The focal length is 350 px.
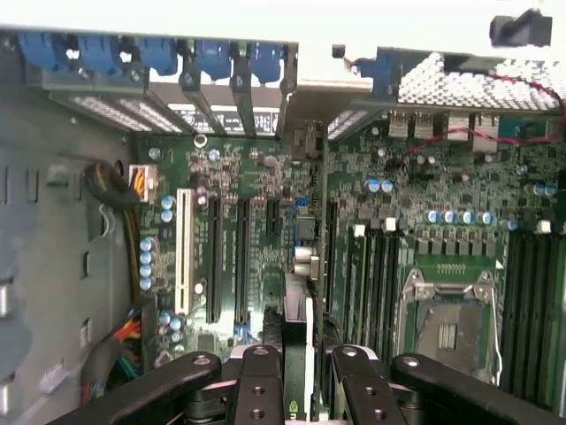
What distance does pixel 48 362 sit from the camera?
6.27 inches

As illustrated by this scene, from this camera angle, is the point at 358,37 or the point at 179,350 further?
the point at 179,350

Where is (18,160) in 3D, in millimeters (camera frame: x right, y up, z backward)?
(-105, 22, -137)

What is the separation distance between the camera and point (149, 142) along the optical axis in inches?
9.61

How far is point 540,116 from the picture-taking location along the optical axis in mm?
228

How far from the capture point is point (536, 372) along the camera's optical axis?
0.882 ft

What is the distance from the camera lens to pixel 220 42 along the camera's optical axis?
0.123 m

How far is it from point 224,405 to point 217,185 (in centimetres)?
17.2

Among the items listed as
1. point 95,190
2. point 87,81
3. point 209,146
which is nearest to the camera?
point 87,81

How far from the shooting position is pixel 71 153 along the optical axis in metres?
0.173

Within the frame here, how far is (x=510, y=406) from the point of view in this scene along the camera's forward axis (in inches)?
3.13

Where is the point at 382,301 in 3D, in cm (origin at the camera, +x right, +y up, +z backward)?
(7.5, -6.3, -26.0)

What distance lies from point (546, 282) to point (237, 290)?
0.768ft

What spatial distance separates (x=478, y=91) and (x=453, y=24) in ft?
0.330

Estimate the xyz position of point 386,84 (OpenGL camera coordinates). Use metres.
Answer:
(0.041, 0.052, -0.136)

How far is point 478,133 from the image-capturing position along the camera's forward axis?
0.225 m

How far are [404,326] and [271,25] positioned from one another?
9.22 inches

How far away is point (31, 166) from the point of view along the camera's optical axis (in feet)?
0.473

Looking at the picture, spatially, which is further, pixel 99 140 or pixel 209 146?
pixel 209 146

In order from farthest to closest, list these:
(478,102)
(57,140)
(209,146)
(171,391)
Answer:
(209,146) → (478,102) → (57,140) → (171,391)

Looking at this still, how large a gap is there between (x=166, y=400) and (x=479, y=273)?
0.827 feet

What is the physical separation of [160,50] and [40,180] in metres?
0.080

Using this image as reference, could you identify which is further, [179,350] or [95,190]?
[179,350]
